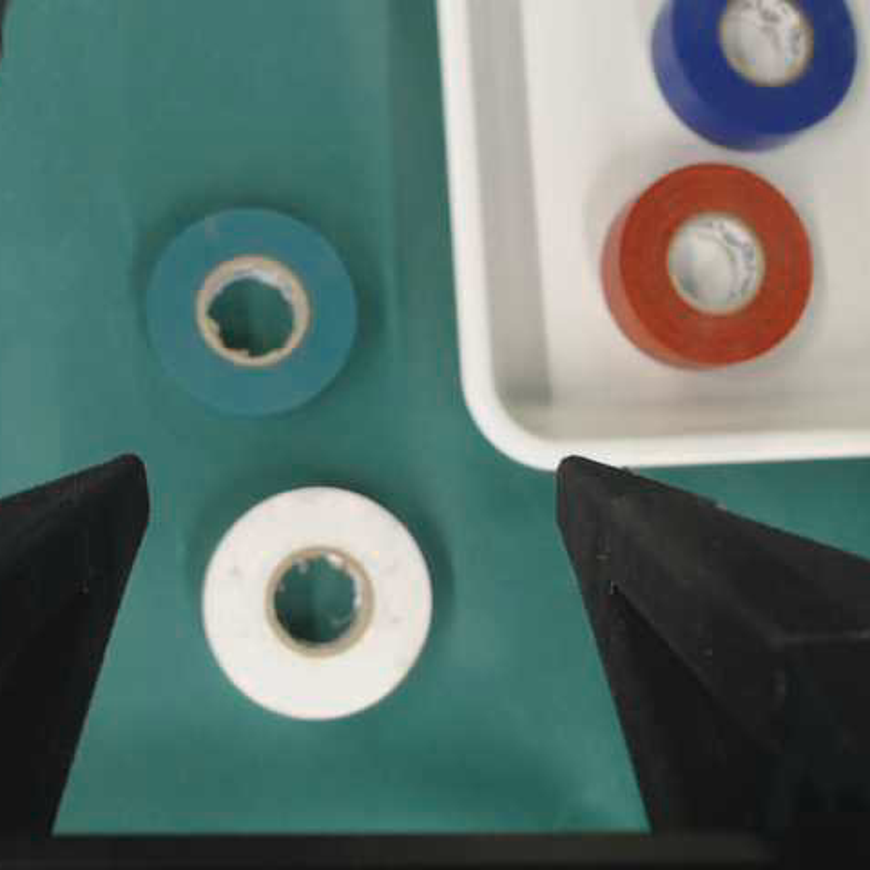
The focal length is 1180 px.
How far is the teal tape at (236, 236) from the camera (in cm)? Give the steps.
Real size ~ 6.9 cm
Edges: (147, 312), (356, 312)
Size in pixels = 356 - 147 = 209 px
Depth = focal length * real size / size in pixels = 1180 * 6.9 / 209 = 39.0 cm
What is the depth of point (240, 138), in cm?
41.2
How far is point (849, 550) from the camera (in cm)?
43.2
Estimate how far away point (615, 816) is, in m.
0.40
